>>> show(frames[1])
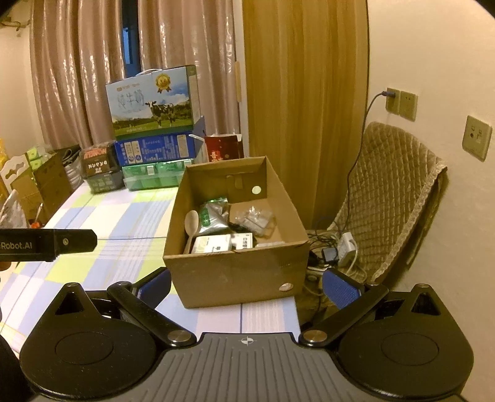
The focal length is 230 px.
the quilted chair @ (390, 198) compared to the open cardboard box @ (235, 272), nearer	the open cardboard box
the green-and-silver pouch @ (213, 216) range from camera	0.501m
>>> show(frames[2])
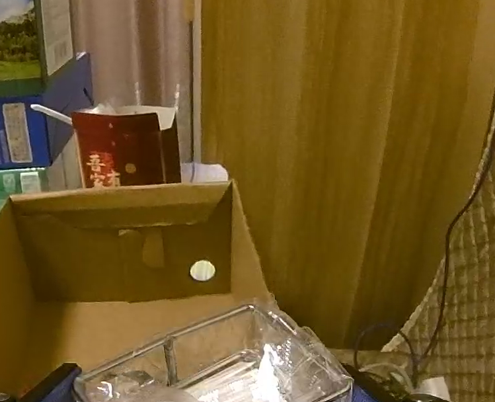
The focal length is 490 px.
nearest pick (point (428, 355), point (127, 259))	point (127, 259)
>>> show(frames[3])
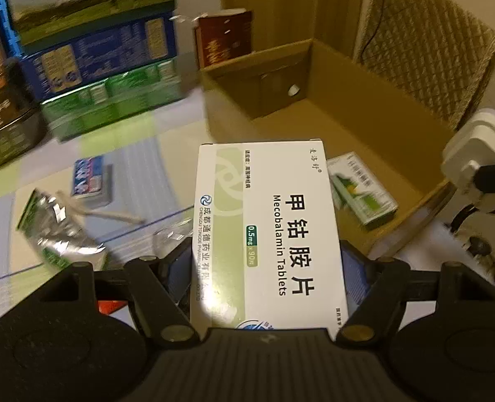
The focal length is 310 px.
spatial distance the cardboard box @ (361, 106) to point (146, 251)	0.378m
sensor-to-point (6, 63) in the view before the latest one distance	0.472m
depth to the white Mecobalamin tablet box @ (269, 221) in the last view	0.145m
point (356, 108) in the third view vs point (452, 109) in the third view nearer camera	point (356, 108) in the third view
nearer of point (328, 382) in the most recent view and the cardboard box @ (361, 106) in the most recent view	point (328, 382) in the most recent view
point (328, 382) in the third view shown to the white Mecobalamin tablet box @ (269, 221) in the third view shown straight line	0.099m
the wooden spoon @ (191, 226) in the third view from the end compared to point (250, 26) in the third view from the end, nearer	the wooden spoon @ (191, 226) in the third view from the end
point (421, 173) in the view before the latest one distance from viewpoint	0.819m
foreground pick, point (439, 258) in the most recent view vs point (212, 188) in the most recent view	point (212, 188) in the most recent view
